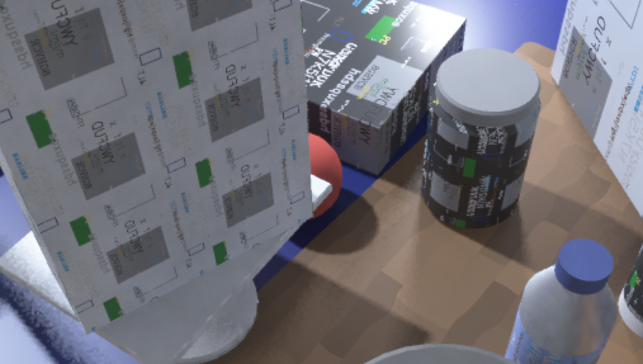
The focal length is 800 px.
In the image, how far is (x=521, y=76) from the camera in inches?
22.79

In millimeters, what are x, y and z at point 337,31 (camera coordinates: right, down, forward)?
(15, -137, 739)

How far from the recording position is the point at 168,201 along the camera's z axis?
1.436 ft

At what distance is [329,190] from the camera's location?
547mm

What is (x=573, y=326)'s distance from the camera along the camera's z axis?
0.46m

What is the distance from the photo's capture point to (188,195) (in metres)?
0.45

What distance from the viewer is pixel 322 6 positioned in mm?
765

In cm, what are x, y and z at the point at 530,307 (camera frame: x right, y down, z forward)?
(12.4, 7.5, 47.1)

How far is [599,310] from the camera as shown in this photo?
45.4 cm

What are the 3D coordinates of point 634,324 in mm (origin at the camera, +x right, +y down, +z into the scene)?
(226, 103, 571)

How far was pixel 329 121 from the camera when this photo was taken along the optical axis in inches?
26.69

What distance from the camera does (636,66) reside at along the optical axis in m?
0.62
